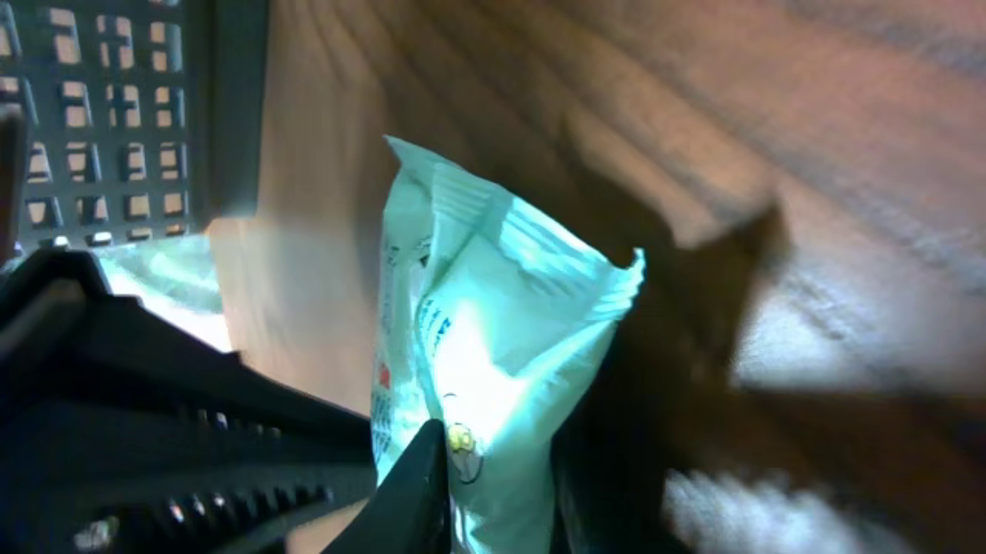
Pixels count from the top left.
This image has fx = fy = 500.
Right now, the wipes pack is three centimetres from the gripper tips.
